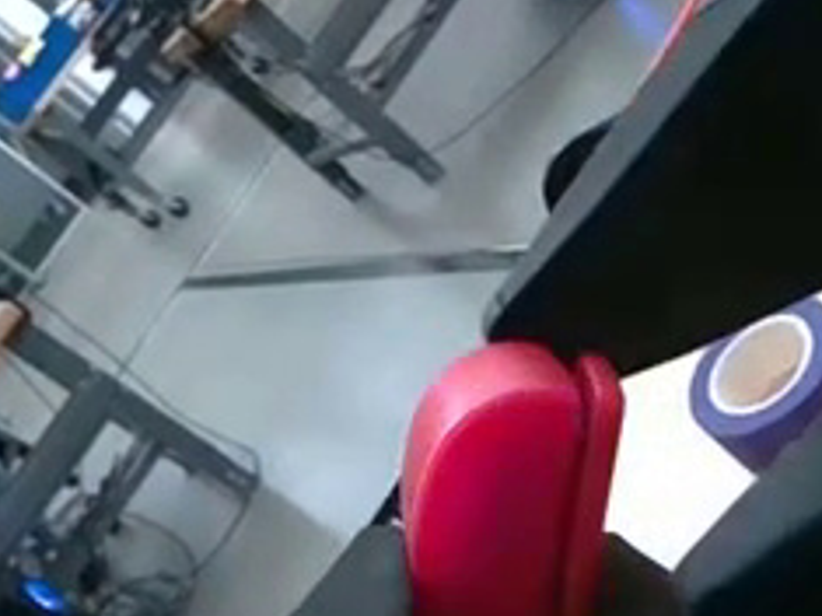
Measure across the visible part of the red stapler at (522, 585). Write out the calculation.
Physical size: about 1.6 cm
Opposite edges: (406, 570), (597, 595)
Size in the image = sqrt((597 - 406)^2 + (595 - 570)^2) = 193 px
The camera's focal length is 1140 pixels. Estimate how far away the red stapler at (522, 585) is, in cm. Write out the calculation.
Depth = focal length * physical size / size in the image = 1140 * 1.6 / 193 = 9.5 cm
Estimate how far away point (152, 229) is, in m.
4.404
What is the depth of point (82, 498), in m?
3.399
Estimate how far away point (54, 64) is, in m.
4.072
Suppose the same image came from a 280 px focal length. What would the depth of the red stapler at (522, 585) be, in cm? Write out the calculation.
Depth = focal length * physical size / size in the image = 280 * 1.6 / 193 = 2.3 cm
